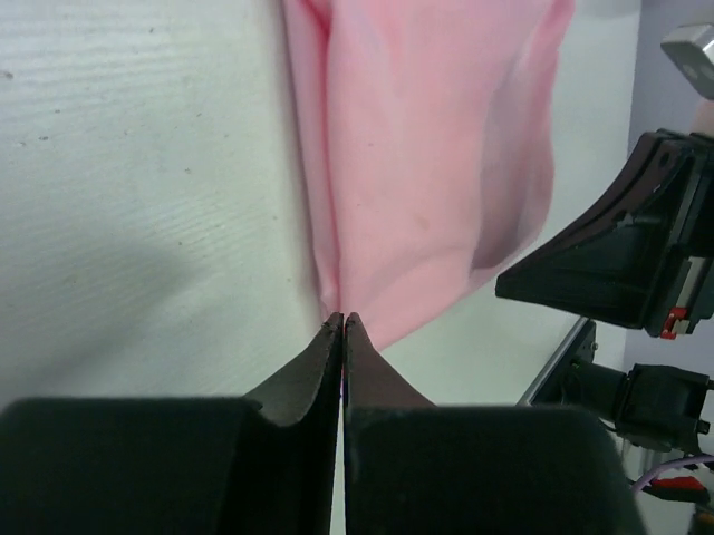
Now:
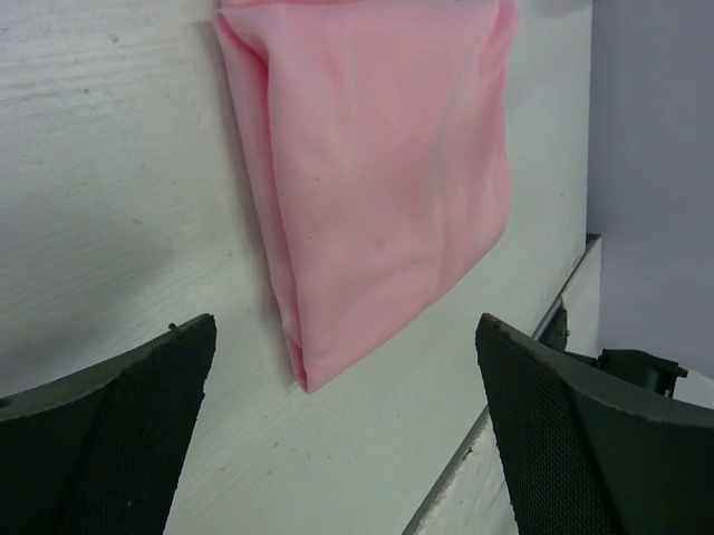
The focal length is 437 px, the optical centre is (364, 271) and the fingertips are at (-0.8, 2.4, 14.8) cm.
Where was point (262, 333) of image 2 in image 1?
[300, 304]
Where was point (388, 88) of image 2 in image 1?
[444, 63]
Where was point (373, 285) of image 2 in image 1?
[413, 266]
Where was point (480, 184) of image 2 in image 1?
[521, 179]
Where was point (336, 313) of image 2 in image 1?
[376, 289]
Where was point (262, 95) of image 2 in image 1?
[321, 54]
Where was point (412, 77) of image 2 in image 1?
[467, 55]
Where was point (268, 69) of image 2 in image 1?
[329, 28]
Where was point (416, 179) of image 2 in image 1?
[462, 162]
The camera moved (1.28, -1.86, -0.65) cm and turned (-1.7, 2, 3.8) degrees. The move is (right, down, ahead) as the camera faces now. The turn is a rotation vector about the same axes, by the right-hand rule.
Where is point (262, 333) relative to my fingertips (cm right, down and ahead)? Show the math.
Match in image 1: (300, 304)
Lens distortion: small
With the camera's turn undone = (300, 304) rotated by (1.7, -2, -3.8) degrees = (286, 296)
Parallax in y = 296 - 333 = -37 px
Pixels from centre = 296 - 271 = 25 px
Depth = (focal length * move down - pixels from centre * move ahead) / parallax = (437 * (-1.86) - 25 * (-0.65)) / (-37) = (-812.82 - (-16.25)) / (-37) = -796.57 / (-37) = 21.5 cm
Right of the camera = (x - centre x) * depth / focal length = (262 - 364) * 21.5 / 437 = -5.0 cm
Down from the camera = (y - centre y) * depth / focal length = (333 - 271) * 21.5 / 437 = 3.1 cm
Offset = (right, down, depth) - fingertips = (-5.0, 3.1, 21.5) - (-0.8, 2.4, 14.8) = (-4.2, 0.7, 6.7) cm
Between the fingers? no
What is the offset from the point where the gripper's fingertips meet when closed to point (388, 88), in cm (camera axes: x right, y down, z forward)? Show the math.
Match in image 1: (444, 63)
Lens distortion: small
With the camera's turn undone = (444, 63) rotated by (1.7, -2, -3.8) degrees = (415, 44)
Parallax in y = 44 - 88 = -44 px
Pixels from centre = 44 - 271 = -227 px
Depth = (focal length * move down - pixels from centre * move ahead) / parallax = (437 * (-1.86) - (-227) * (-0.65)) / (-44) = (-812.82 - 147.55) / (-44) = -960.37 / (-44) = 21.8 cm
Right of the camera = (x - centre x) * depth / focal length = (388 - 364) * 21.8 / 437 = 1.2 cm
Down from the camera = (y - centre y) * depth / focal length = (88 - 271) * 21.8 / 437 = -9.1 cm
Offset = (right, down, depth) - fingertips = (1.2, -9.1, 21.8) - (-0.8, 2.4, 14.8) = (2.0, -11.5, 7.0) cm
Between the fingers? no
